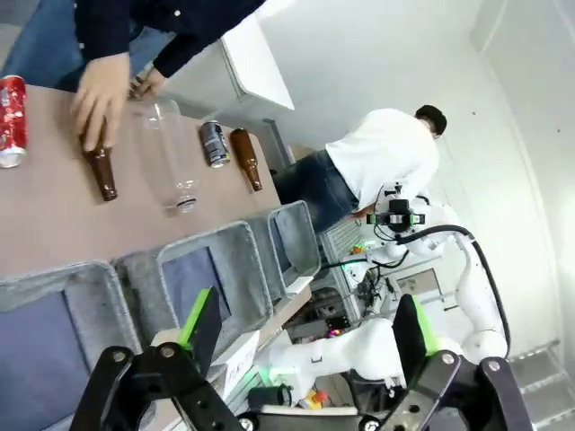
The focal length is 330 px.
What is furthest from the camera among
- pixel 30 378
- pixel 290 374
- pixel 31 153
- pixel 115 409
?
pixel 290 374

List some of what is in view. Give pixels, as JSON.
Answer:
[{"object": "red can", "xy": [12, 108]}]

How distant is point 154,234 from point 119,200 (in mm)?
107

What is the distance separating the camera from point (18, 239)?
0.350m

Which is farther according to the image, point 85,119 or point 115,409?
point 85,119

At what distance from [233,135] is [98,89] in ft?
2.150

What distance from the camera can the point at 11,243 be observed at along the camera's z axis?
1.098 ft

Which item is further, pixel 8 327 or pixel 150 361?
pixel 8 327

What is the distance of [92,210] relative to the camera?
519mm

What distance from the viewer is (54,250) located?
1.330 feet

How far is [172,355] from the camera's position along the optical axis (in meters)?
0.101

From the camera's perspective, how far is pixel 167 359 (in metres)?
0.099

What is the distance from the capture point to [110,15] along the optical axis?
42.8 cm

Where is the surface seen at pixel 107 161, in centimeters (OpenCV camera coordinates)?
(-32.0, -11.4, 54.0)

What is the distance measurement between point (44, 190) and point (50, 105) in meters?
0.187

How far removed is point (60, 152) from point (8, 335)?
1.122ft

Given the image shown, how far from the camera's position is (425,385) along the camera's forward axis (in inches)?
3.26

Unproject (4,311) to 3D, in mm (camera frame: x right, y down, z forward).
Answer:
(-335, 108, 284)
